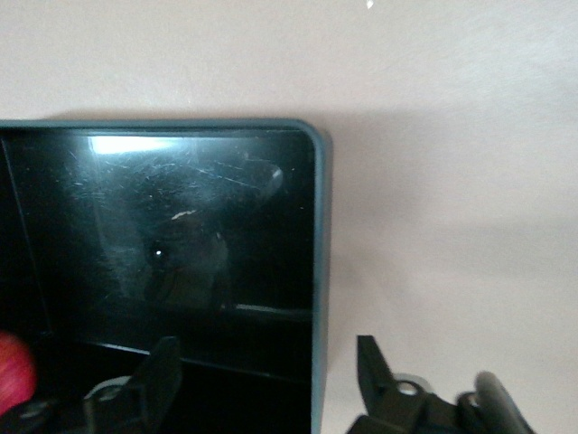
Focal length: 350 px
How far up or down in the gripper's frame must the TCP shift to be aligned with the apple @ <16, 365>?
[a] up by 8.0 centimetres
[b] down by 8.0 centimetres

[b] down by 8.0 centimetres

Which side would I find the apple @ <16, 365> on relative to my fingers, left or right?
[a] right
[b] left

[b] left

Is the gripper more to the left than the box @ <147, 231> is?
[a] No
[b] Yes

[a] No

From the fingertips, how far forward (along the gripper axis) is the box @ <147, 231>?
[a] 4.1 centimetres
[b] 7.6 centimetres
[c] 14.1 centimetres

[c] 14.1 centimetres

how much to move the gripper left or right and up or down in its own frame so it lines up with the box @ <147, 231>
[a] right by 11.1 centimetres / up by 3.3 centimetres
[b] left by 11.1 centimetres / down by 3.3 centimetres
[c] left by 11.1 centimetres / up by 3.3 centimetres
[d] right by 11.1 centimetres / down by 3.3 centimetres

[c] left by 11.1 centimetres / up by 3.3 centimetres

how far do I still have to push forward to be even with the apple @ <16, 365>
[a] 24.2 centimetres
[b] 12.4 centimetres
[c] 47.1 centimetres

[b] 12.4 centimetres

